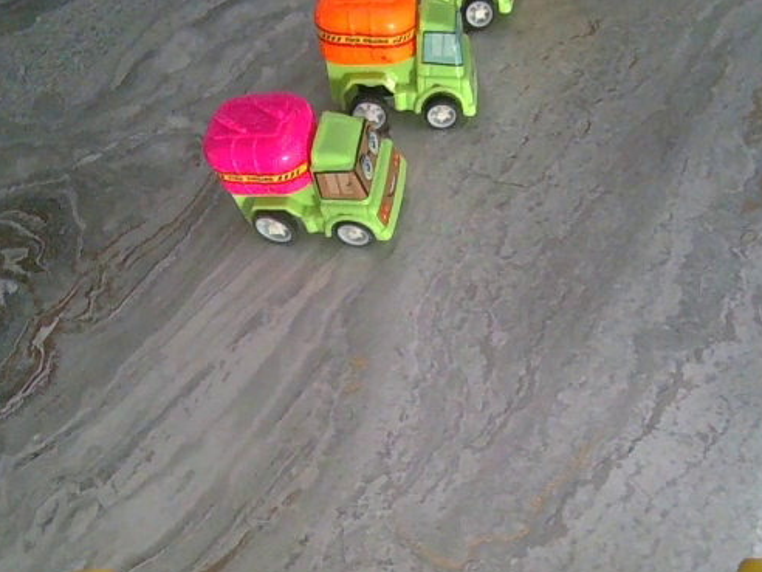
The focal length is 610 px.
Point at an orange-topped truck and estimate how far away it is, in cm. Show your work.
Pixel: (397, 53)
Endpoints: (326, 65), (473, 65)
Apparent size = 473 - 326 = 147 px
Physical size ~ 4.5 cm
Depth = focal length * physical size / apparent size = 610 * 4.5 / 147 = 18.7 cm
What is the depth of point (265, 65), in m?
0.216
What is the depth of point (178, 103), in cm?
21.0
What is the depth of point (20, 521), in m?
0.149
